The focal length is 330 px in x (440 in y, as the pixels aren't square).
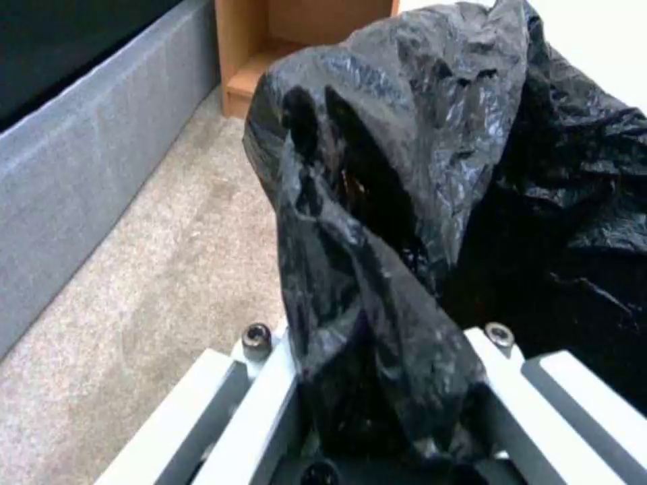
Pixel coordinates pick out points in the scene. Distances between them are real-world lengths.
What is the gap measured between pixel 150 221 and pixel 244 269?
0.652 ft

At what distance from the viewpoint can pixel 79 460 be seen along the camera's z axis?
0.388m

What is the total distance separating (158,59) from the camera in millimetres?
654

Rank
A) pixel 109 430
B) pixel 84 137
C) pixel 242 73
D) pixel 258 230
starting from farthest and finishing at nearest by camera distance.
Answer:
pixel 242 73
pixel 258 230
pixel 84 137
pixel 109 430

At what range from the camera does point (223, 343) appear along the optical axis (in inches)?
19.38

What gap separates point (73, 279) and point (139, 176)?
0.188 metres

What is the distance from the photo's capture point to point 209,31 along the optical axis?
0.827 metres

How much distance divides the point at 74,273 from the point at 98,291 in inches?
1.90

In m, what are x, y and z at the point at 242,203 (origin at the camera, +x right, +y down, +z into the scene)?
(-0.163, -0.059, 0.669)

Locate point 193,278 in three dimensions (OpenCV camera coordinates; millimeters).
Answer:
(-218, 45, 553)

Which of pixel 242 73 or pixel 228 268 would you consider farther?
pixel 242 73

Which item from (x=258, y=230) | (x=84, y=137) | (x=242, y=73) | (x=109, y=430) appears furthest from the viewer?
(x=242, y=73)

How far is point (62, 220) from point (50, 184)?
4.5 centimetres

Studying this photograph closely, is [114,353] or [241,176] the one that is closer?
[114,353]

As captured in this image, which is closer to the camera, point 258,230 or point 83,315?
point 83,315

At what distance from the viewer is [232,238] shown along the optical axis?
0.613m

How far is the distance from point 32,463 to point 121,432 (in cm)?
9.1

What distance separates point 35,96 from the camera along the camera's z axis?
0.459 metres

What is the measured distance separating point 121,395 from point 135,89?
0.405 m

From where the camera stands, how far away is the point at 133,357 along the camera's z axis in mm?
465

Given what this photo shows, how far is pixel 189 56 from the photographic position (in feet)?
2.477

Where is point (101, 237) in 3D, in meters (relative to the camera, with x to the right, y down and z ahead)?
(-0.384, -0.007, 0.566)

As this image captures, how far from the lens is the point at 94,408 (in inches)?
16.59
